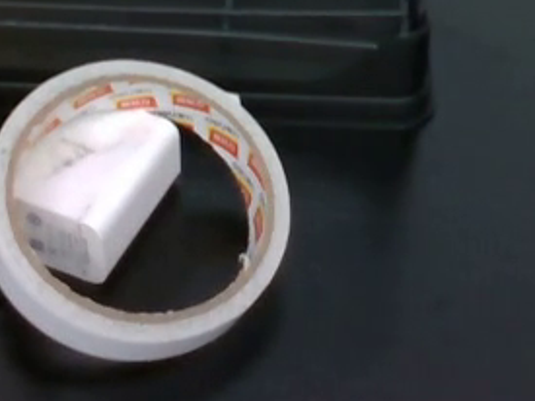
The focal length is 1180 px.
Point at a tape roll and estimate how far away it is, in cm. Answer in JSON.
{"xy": [98, 329], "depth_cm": 33.9}
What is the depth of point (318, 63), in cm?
45.0
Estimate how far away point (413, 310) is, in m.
0.38
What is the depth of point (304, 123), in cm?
43.8
